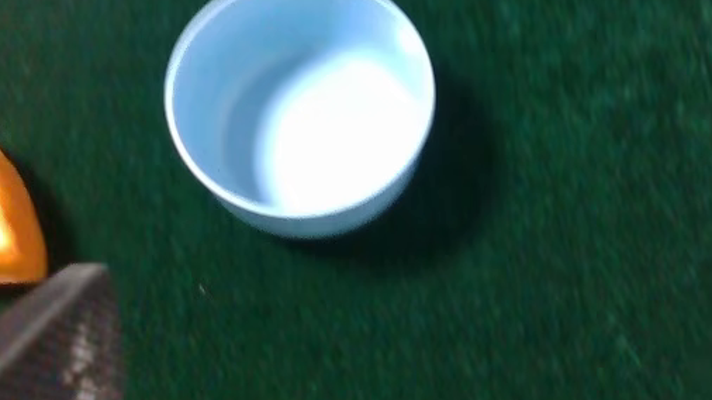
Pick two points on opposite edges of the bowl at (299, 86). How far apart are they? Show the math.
Physical span ≈ 12.1 cm
Opposite edges: (208, 4), (399, 195)
Span in pixels = √((399 - 208)² + (195 - 4)²) = 270 px
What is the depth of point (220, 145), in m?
0.406
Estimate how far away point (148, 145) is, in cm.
41.2
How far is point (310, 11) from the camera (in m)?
0.413
